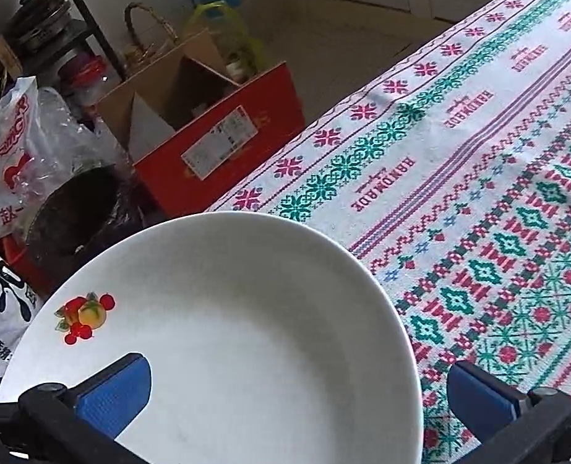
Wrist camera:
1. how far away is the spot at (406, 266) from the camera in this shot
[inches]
Roughly 7.5in
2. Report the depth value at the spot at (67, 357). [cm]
Roughly 19.4cm
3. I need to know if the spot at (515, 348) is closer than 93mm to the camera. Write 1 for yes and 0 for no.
0
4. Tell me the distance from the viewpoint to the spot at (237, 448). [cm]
Roughly 14.6cm
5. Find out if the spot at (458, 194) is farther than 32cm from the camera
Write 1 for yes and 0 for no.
0
